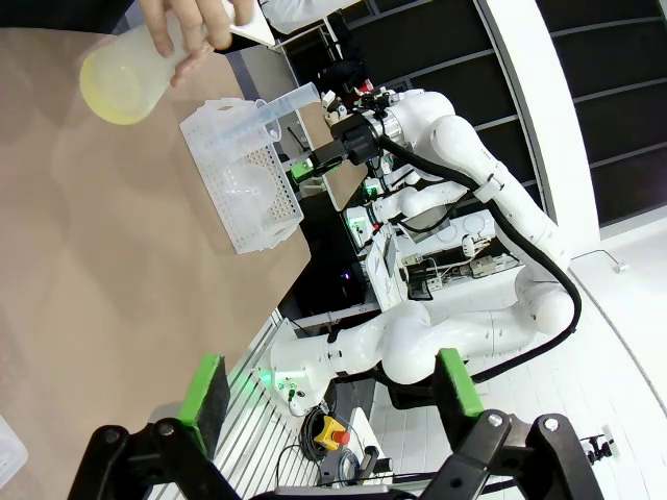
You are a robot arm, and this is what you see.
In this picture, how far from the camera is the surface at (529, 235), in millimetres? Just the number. 602
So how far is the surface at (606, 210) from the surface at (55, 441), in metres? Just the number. 5.552
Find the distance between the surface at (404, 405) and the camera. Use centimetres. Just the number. 271.1
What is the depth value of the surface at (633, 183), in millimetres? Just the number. 3839
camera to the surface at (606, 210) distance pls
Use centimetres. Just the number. 409.6
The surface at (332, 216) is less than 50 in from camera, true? No
